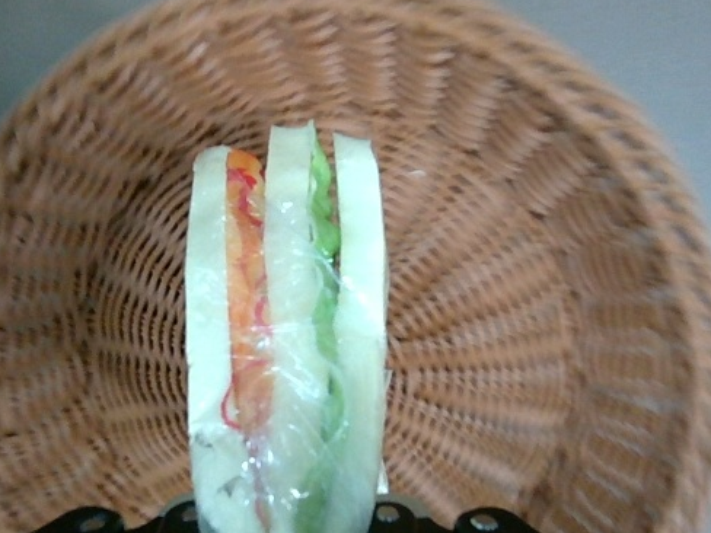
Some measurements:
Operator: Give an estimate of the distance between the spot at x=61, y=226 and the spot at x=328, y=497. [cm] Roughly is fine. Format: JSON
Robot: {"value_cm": 18}
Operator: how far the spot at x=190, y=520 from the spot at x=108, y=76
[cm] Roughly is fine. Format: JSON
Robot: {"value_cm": 15}
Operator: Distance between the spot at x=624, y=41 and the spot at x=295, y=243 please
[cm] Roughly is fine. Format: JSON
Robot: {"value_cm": 18}
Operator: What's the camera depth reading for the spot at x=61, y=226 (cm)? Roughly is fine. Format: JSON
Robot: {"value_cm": 23}
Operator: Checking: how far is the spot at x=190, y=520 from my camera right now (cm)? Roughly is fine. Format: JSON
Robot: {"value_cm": 11}
